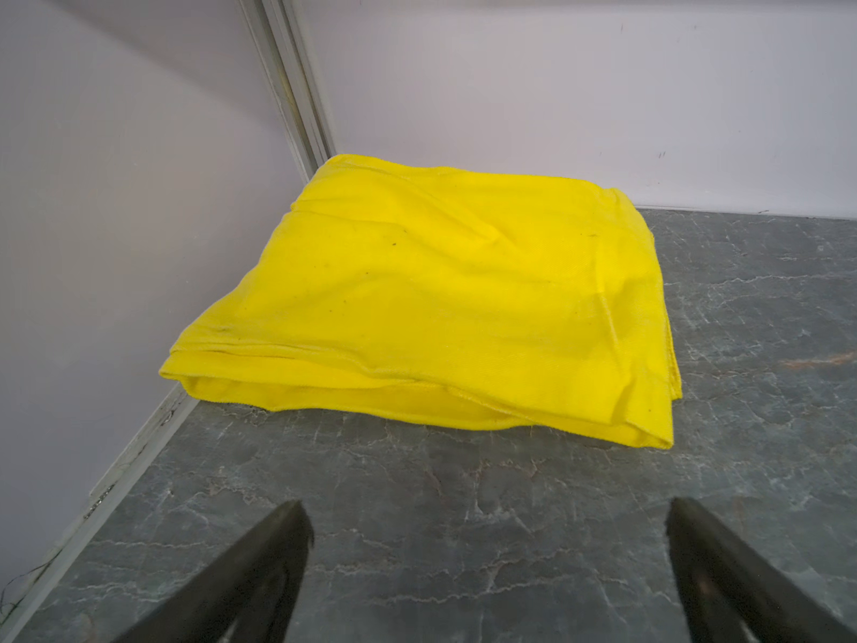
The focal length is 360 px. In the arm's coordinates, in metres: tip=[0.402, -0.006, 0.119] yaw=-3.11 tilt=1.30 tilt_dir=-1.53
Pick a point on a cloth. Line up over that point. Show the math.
Cloth: pixel (443, 296)
Going straight down, the gripper lands at: (487, 615)
Error right in the picture: about -0.028 m
Error up in the picture: about 0.175 m
Picture right, in the arm's axes = (cos(yaw), sin(yaw)) = (cos(-3.11), sin(-3.11)) = (-1.000, -0.032)
Picture up, in the arm's axes = (-sin(yaw), cos(yaw)) = (0.032, -1.000)
Move = error right * picture right + error up * picture up = -0.028 * (-1.000, -0.032) + 0.175 * (0.032, -1.000) = (0.034, -0.174) m
Goal = tip + move = (0.402, -0.006) + (0.034, -0.174) = (0.436, -0.180) m
Distance to move = sqrt(0.034^2 + (-0.174)^2) = 0.177 m
Lined up before the move (within 0.02 m)? 0.177 >= 0.02, so no
